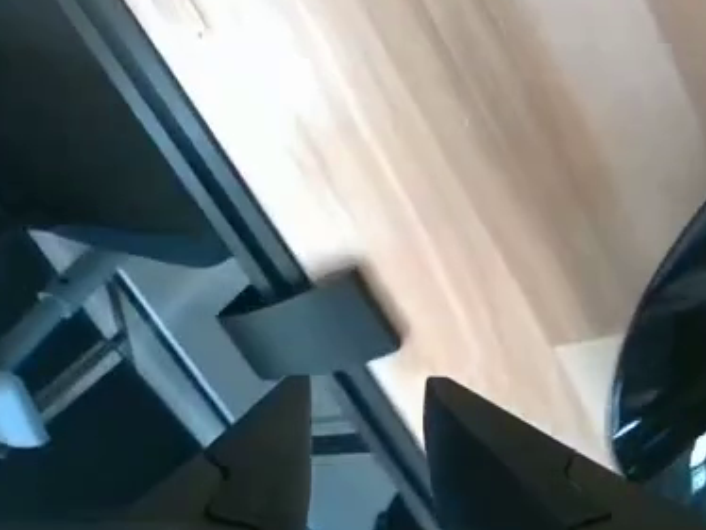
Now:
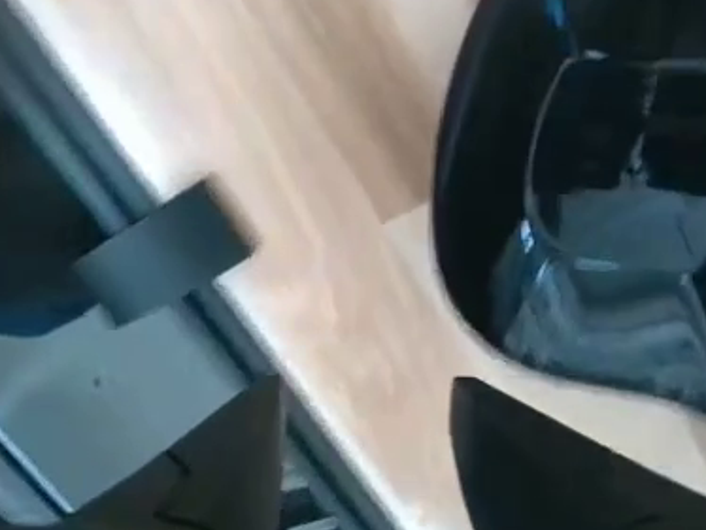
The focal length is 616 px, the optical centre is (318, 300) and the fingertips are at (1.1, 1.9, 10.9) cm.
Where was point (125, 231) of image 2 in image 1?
[275, 304]
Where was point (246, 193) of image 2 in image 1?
[397, 284]
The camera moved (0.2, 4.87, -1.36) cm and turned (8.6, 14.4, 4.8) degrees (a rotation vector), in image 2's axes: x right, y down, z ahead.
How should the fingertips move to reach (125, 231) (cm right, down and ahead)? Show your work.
Same point in image 1: (275, 304)
Lens distortion: small
With the camera's turn undone = (275, 304) rotated by (-8.6, -14.4, -4.8) degrees = (116, 411)
Shift in y = 411 - 231 = 180 px
Pixels from centre = 411 - 300 = 111 px
Depth = (focal length * move down - pixels from centre * move ahead) / shift = (616 * 4.87 - 111 * (-1.36)) / 180 = (2999.92 - (-150.96)) / 180 = 3150.88 / 180 = 17.5 cm
Right of the camera = (x - centre x) * depth / focal length = (125 - 318) * 17.5 / 616 = -5.5 cm
Down from the camera = (y - centre y) * depth / focal length = (231 - 300) * 17.5 / 616 = -2.0 cm
From the fingertips = (right, down, depth) - fingertips = (-5.5, -2.0, 17.5) - (1.1, 1.9, 10.9) = (-6.6, -3.9, 6.6) cm
Between the fingers? no
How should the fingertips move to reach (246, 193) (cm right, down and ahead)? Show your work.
Same point in image 1: (397, 284)
Lens distortion: small
With the camera's turn undone = (397, 284) rotated by (-8.6, -14.4, -4.8) degrees = (244, 377)
Shift in y = 377 - 193 = 184 px
Pixels from centre = 377 - 300 = 77 px
Depth = (focal length * move down - pixels from centre * move ahead) / shift = (616 * 4.87 - 77 * (-1.36)) / 184 = (2999.92 - (-104.72)) / 184 = 3104.64 / 184 = 16.9 cm
Right of the camera = (x - centre x) * depth / focal length = (246 - 318) * 16.9 / 616 = -2.0 cm
Down from the camera = (y - centre y) * depth / focal length = (193 - 300) * 16.9 / 616 = -2.9 cm
From the fingertips = (right, down, depth) - fingertips = (-2.0, -2.9, 16.9) - (1.1, 1.9, 10.9) = (-3.1, -4.8, 6.0) cm
Between the fingers? no
